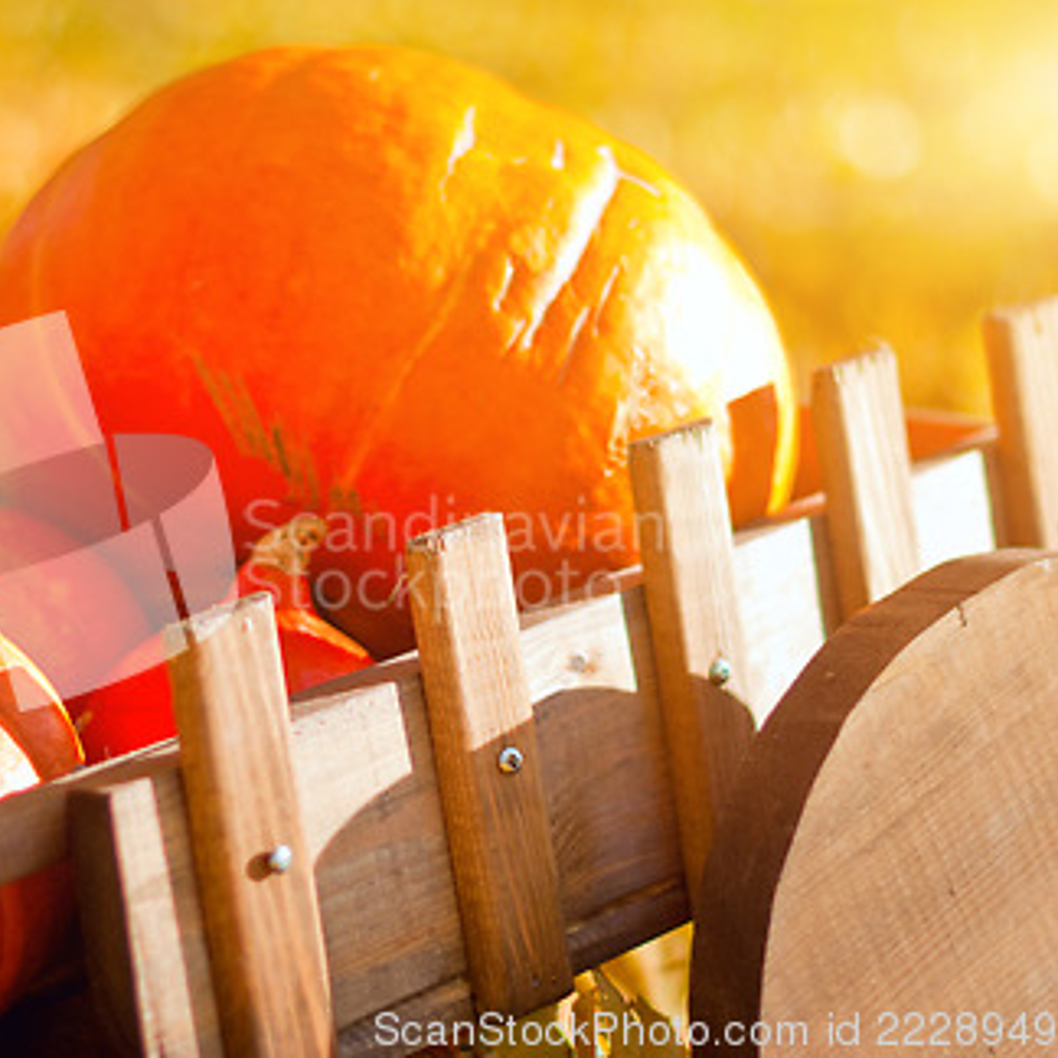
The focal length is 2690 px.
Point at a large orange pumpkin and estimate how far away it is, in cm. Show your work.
Position in the image: (400, 311)
Opposite edges: (27, 213), (791, 416)
Apparent size = sqrt((791 - 27)^2 + (416 - 213)^2) = 791 px
True size: about 34.4 cm
Distance from the camera = focal length * true size / apparent size = 2690 * 34.4 / 791 = 117.0 cm
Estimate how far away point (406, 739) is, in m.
0.974
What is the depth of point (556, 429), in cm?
114.8
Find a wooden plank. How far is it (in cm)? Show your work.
Position in the image: (488, 762)
Opposite edges: (455, 527), (520, 1004)
Apparent size = sqrt((520 - 455)^2 + (1004 - 527)^2) = 481 px
True size: about 17.5 cm
Distance from the camera = focal length * true size / apparent size = 2690 * 17.5 / 481 = 97.9 cm
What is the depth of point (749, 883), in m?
0.957
